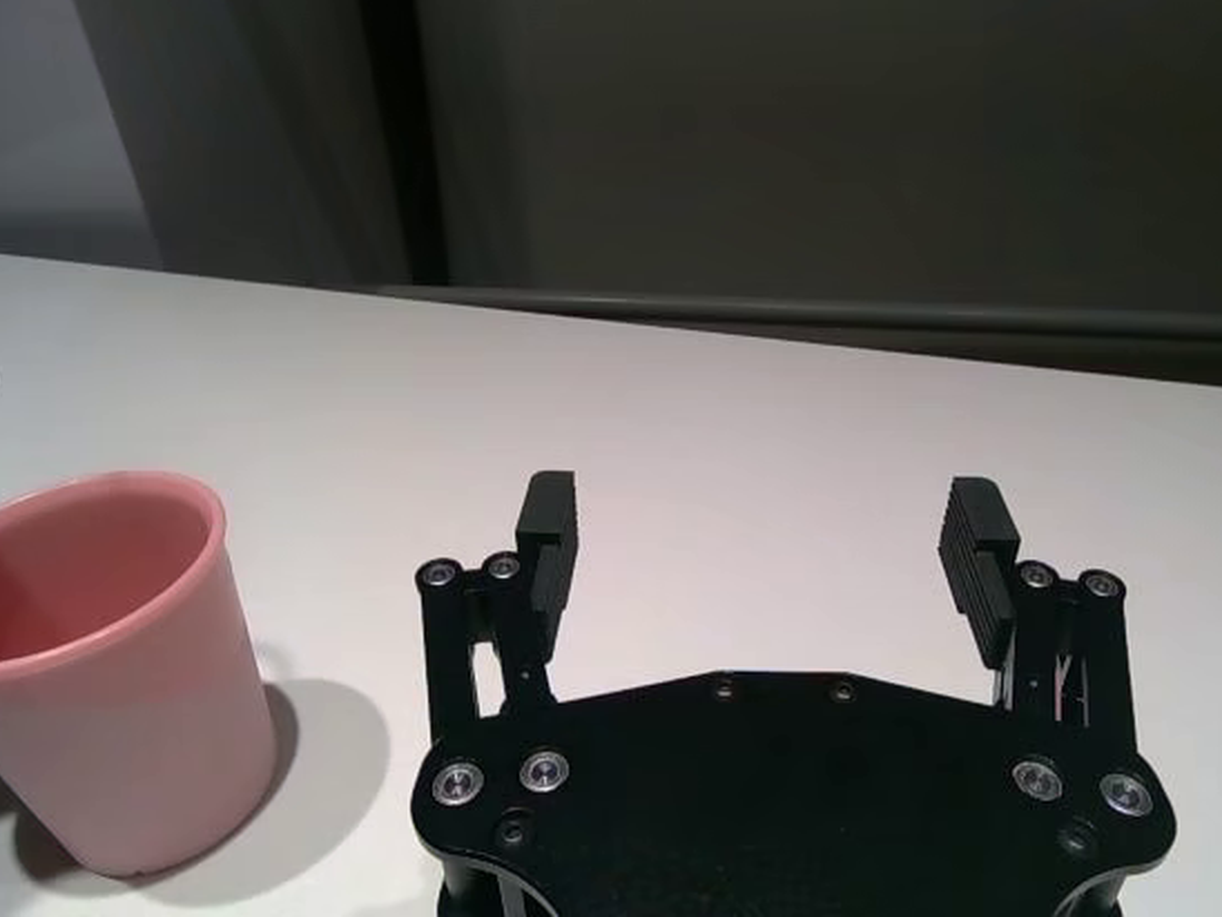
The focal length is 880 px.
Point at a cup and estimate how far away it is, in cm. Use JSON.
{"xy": [108, 674], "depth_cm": 18.5}
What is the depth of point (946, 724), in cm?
11.2
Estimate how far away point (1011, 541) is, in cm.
15.3
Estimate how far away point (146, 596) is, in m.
0.240
